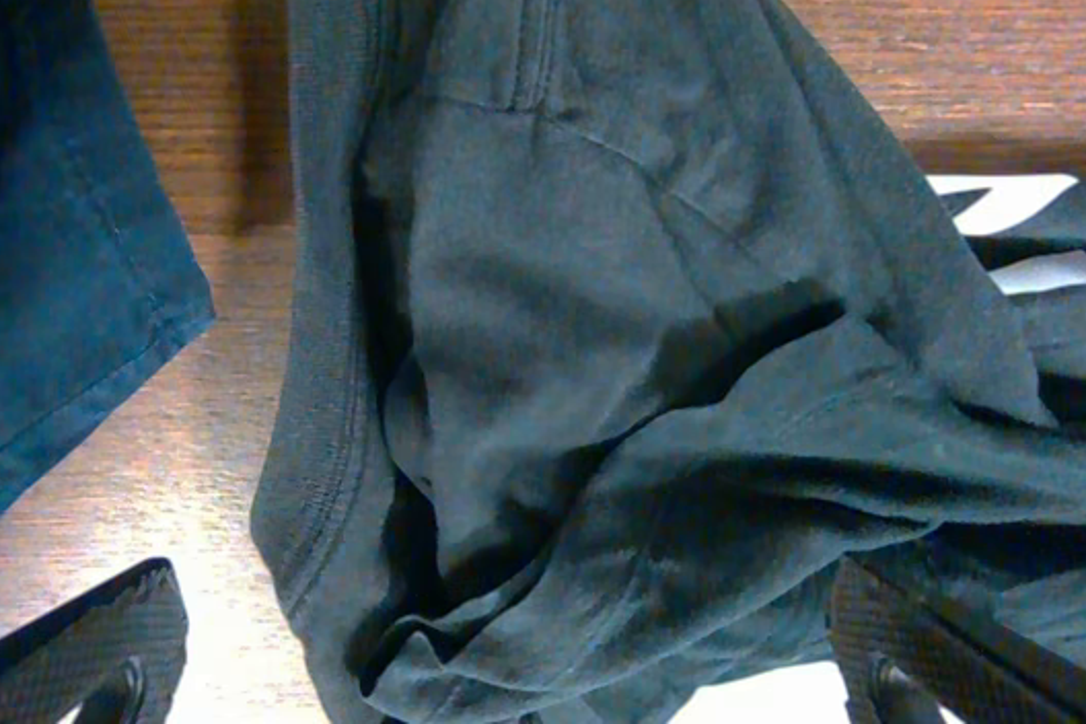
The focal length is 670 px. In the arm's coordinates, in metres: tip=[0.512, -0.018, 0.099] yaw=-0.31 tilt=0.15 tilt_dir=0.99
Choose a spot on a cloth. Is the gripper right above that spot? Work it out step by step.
Cloth: at (46, 303)
Spot straight below the gripper: (496, 397)
Error right in the image ≈ -0.084 m
Error up in the image ≈ 0.032 m
Image right, in the arm's axes = (cos(yaw), sin(yaw)) = (cos(-0.31), sin(-0.31)) = (0.952, -0.305)
Image up, in the arm's axes = (-sin(yaw), cos(yaw)) = (0.305, 0.952)
Move = error right × image right + error up × image up = -0.084 × (0.952, -0.305) + 0.032 × (0.305, 0.952) = (-0.070, 0.056) m
Target = tip + move = (0.512, -0.018) + (-0.070, 0.056) = (0.442, 0.038) m
Distance to move = √((-0.070)² + 0.056²) = 0.090 m
Lined up (within 0.02 m)? 0.090 ≥ 0.02, so no
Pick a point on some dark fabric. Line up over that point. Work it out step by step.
Dark fabric: at (677, 375)
Spot straight below the gripper: (496, 397)
Error right in the image ≈ 0.048 m
Error up in the image ≈ 0.004 m
Image right, in the arm's axes = (cos(yaw), sin(yaw)) = (cos(-0.31), sin(-0.31)) = (0.952, -0.305)
Image up, in the arm's axes = (-sin(yaw), cos(yaw)) = (0.305, 0.952)
Move = error right × image right + error up × image up = 0.048 × (0.952, -0.305) + 0.004 × (0.305, 0.952) = (0.047, -0.011) m
Target = tip + move = (0.512, -0.018) + (0.047, -0.011) = (0.559, -0.029) m
Distance to move = √(0.047² + (-0.011)²) = 0.048 m
Lined up to begin with (within 0.02 m)? 0.048 ≥ 0.02, so no
